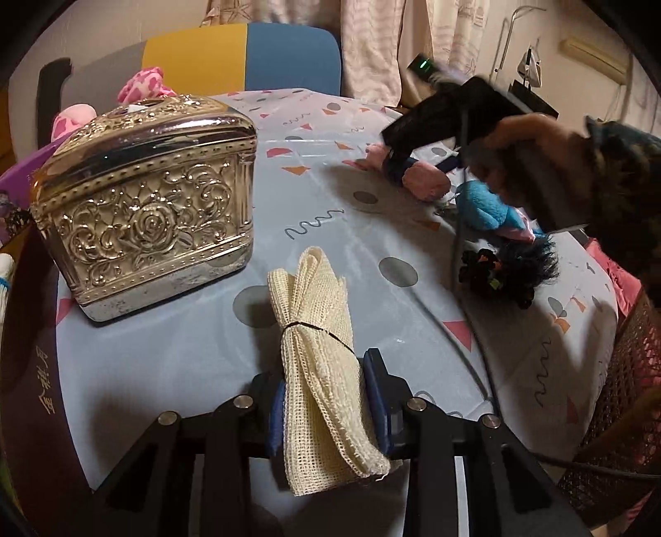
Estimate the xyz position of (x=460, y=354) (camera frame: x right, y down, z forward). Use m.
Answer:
(0.081, 0.040, 0.137)

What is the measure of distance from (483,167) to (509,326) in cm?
13.0

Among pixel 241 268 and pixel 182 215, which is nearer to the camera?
pixel 182 215

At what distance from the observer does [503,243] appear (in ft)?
0.804

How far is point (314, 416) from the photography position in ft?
0.274

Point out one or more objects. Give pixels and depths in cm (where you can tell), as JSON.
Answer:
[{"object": "mesh basket", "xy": [619, 393]}, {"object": "ornate silver box", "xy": [145, 198], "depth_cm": 8.4}, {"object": "cream mesh cloth roll", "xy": [318, 350]}, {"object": "black fuzzy toy", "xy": [508, 268], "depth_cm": 15.8}, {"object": "blue plush toy", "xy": [483, 206], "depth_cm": 21.9}, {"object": "patterned blue cover", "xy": [330, 231], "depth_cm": 20.3}]

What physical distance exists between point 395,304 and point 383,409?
0.297ft

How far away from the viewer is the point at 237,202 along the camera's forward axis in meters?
0.120

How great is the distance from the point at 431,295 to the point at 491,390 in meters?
0.078

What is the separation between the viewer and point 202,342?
0.118 meters

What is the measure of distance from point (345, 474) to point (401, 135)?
0.821 ft

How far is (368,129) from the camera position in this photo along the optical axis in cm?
43.4

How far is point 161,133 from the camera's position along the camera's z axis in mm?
72

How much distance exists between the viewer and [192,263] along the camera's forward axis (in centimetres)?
12.4

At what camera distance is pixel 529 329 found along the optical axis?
158 millimetres

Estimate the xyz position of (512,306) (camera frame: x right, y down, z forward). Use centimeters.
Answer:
(15.5, 1.5, 17.3)

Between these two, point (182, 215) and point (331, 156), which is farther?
point (331, 156)

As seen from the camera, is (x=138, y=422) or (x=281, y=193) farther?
(x=281, y=193)
